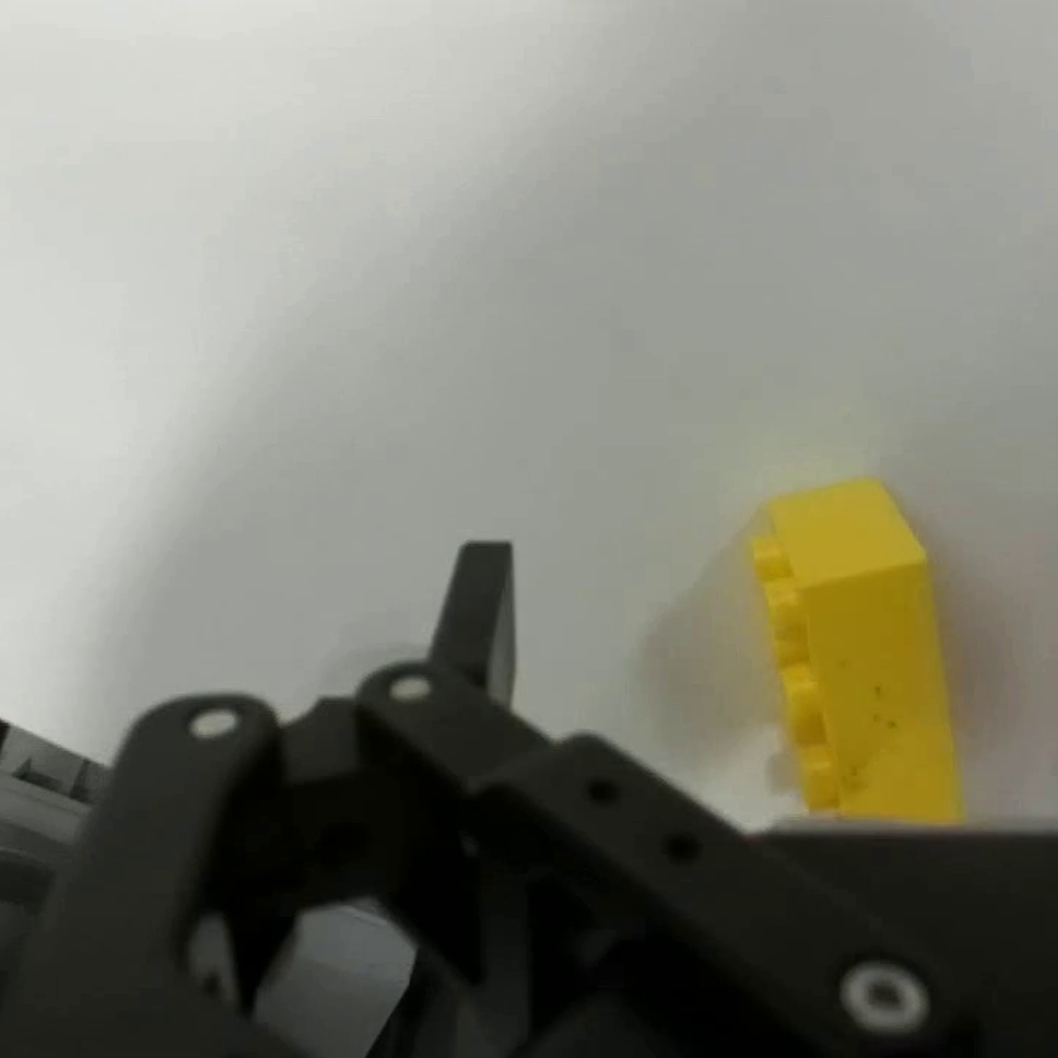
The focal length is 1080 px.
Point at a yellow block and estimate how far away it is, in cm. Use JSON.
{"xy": [842, 567], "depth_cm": 15.9}
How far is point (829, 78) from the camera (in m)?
0.157
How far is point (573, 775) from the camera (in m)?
0.092
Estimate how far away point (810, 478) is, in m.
0.183
